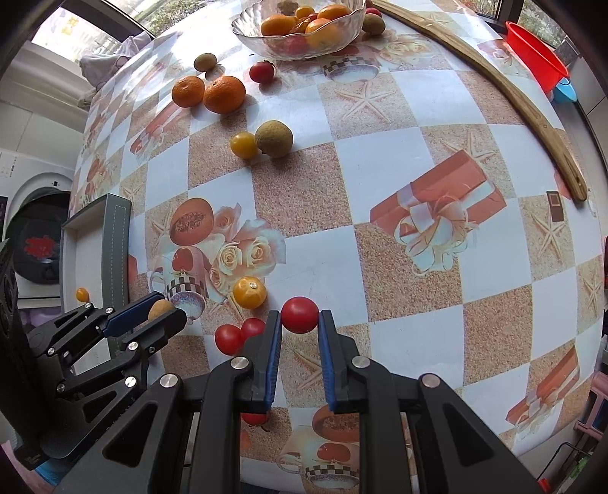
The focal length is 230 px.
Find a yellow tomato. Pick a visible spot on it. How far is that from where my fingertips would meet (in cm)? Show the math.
Where the fingertips would meet: at (300, 324), depth ≈ 12.9 cm
Yellow tomato: at (250, 290), depth ≈ 14.7 cm
Ahead = object depth - fingertip depth = 14.7 - 12.9 = 1.8 cm
Right of the fingertips ≈ -3.2 cm
Down from the fingertips ≈ -1.6 cm
Straight-line distance = √(ahead² + right² + down²) = √(1.8² + (-3.2)² + (-1.6)²) = 4.0 cm
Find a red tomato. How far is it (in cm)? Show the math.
Pixel: (298, 312)
Edges: (299, 296), (299, 333)
Size in pixels = 333 - 296 = 37 px
Actual size ≈ 1.9 cm
Distance = focal length × actual size / size in pixels = 230 × 1.9 / 37 = 11.8 cm
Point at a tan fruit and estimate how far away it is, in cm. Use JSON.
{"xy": [273, 136], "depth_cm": 14.2}
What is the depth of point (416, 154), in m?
0.135
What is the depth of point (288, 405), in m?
0.154
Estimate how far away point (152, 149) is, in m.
0.211
